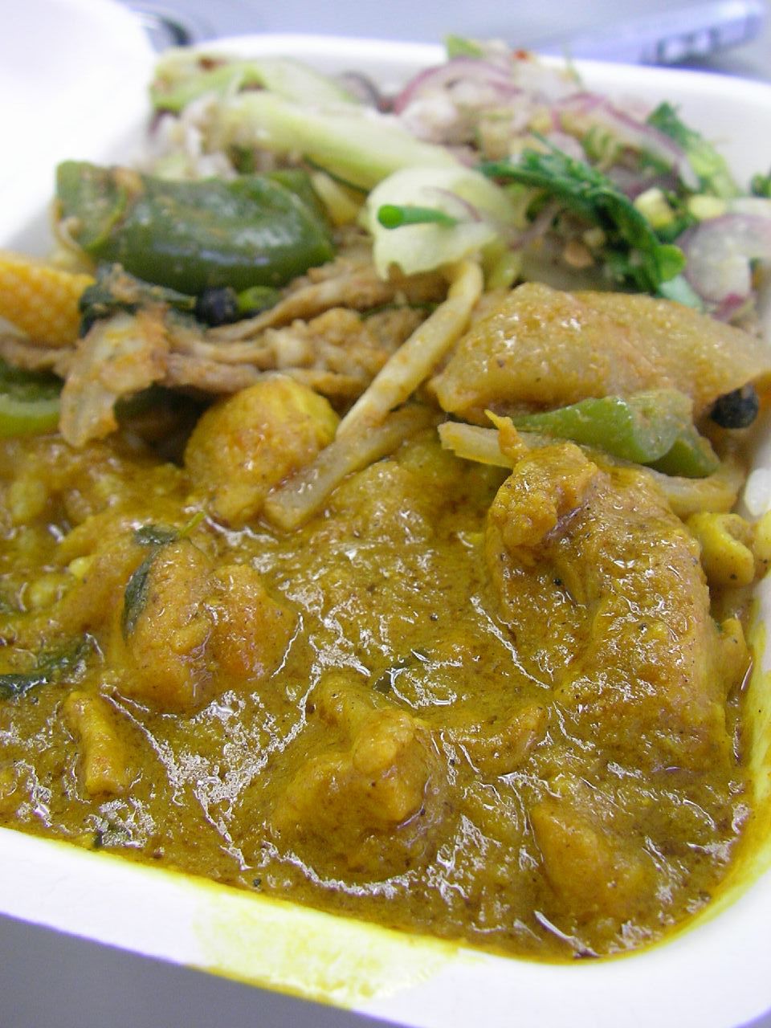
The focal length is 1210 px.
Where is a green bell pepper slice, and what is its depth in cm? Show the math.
Pixel: (194, 226)
Edges: (59, 210), (332, 242)
Apparent size = √((332 - 59)² + (242 - 210)²) = 275 px
Physical size ≈ 5.2 cm
Distance from the camera = focal length × physical size / apparent size = 1210 × 5.2 / 275 = 22.9 cm
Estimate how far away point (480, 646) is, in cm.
17.6
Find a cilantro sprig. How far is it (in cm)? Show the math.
Pixel: (597, 210)
Edges: (521, 154), (678, 274)
Apparent size = √((678 - 521)² + (274 - 154)²) = 198 px
Physical size ≈ 3.6 cm
Distance from the camera = focal length × physical size / apparent size = 1210 × 3.6 / 198 = 22.0 cm
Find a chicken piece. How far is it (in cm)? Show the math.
Pixel: (609, 606)
Edges: (529, 452), (696, 764)
Apparent size = √((696 - 529)² + (764 - 452)²) = 354 px
Physical size ≈ 5.0 cm
Distance from the camera = focal length × physical size / apparent size = 1210 × 5.0 / 354 = 17.1 cm
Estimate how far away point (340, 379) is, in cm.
21.4
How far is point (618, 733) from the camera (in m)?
0.165
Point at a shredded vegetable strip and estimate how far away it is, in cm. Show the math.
Pixel: (418, 352)
Edges: (341, 436), (481, 274)
Apparent size = √((481 - 341)² + (436 - 274)²) = 214 px
Physical size ≈ 3.7 cm
Distance from the camera = focal length × physical size / apparent size = 1210 × 3.7 / 214 = 20.9 cm
